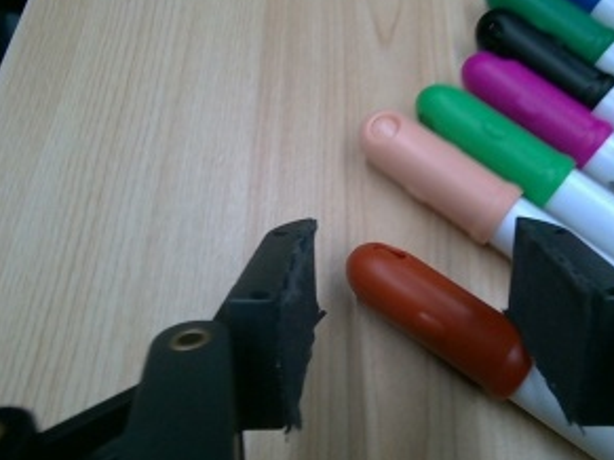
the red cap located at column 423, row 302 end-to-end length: 49 millimetres
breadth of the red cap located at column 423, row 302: 16 millimetres
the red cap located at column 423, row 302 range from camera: 106 millimetres
